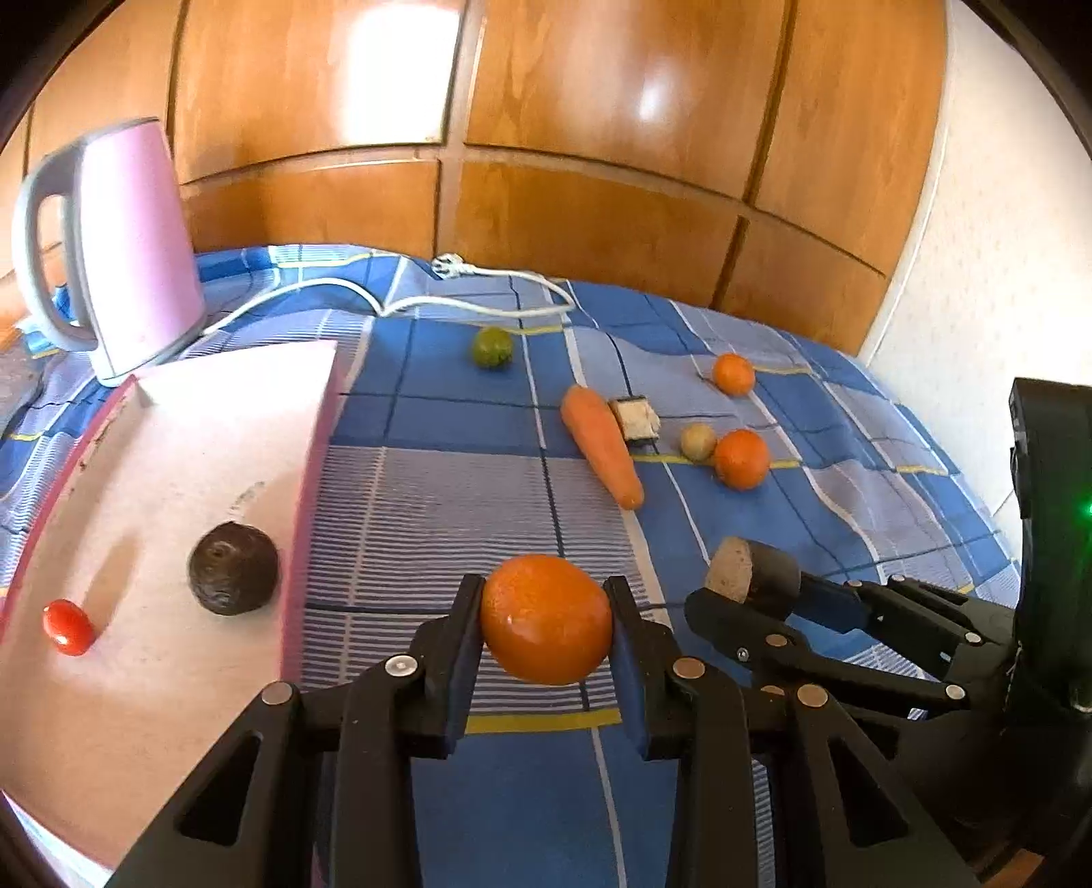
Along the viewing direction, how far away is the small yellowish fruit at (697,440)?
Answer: The small yellowish fruit at (697,440) sits about 0.26 metres away.
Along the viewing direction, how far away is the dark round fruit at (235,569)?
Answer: The dark round fruit at (235,569) sits about 0.13 metres away.
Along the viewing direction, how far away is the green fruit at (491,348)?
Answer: The green fruit at (491,348) sits about 0.30 metres away.
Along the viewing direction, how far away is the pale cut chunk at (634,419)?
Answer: The pale cut chunk at (634,419) sits about 0.25 metres away.
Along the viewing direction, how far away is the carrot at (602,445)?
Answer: The carrot at (602,445) sits about 0.24 metres away.
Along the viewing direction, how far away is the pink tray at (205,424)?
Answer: The pink tray at (205,424) sits about 0.21 metres away.
